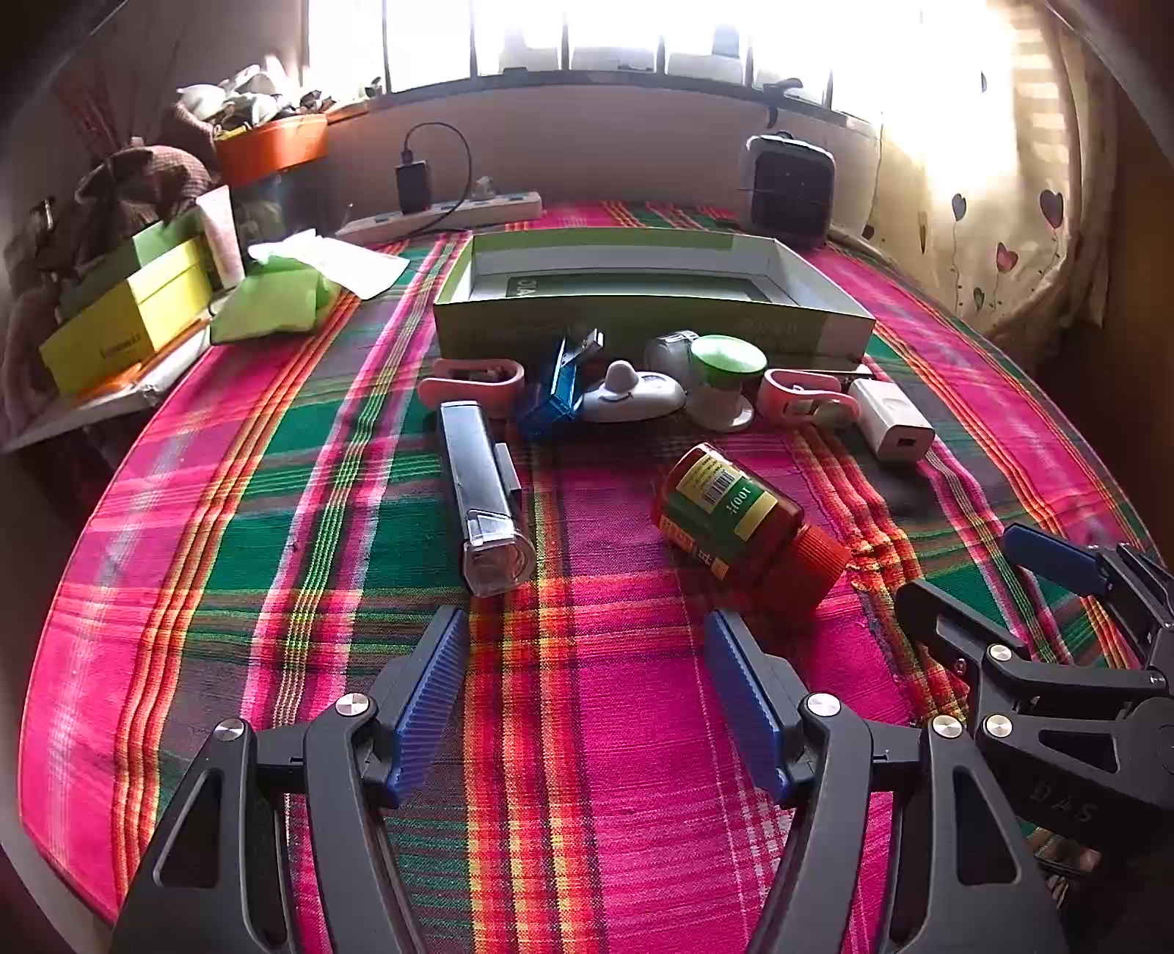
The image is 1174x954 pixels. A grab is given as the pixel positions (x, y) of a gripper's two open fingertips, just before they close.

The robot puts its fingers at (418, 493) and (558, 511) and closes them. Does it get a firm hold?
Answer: Yes

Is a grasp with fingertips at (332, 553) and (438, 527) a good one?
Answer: No

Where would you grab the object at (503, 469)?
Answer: [[421, 520], [550, 489]]

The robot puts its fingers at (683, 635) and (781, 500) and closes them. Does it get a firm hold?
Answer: Yes

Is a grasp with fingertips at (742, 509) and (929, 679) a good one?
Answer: No

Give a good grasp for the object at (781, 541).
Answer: [[630, 481], [860, 625]]

